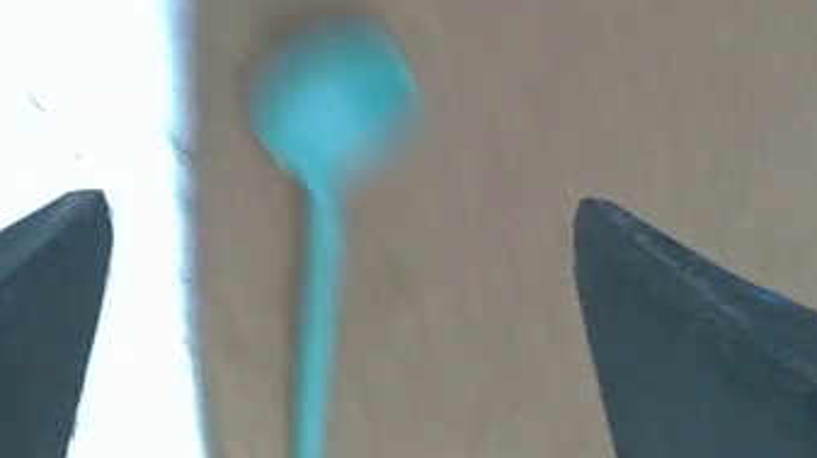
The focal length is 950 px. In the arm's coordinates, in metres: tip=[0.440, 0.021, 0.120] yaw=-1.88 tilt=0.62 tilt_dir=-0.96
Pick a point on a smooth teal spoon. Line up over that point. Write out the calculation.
Smooth teal spoon: at (335, 98)
Going straight down, the gripper lands at: (183, 29)
Error right in the image ~ 0.039 m
Error up in the image ~ -0.022 m
Image right, in the arm's axes = (cos(yaw), sin(yaw)) = (cos(-1.88), sin(-1.88)) = (-0.304, -0.953)
Image up, in the arm's axes = (-sin(yaw), cos(yaw)) = (0.953, -0.304)
Move = error right * image right + error up * image up = 0.039 * (-0.304, -0.953) + (-0.022) * (0.953, -0.304) = (-0.033, -0.030) m
Target = tip + move = (0.440, 0.021) + (-0.033, -0.030) = (0.407, -0.009) m
Length of the move = sqrt((-0.033)**2 + (-0.030)**2) = 0.045 m
Lined up before the move (within 0.02 m)? 0.045 >= 0.02, so no
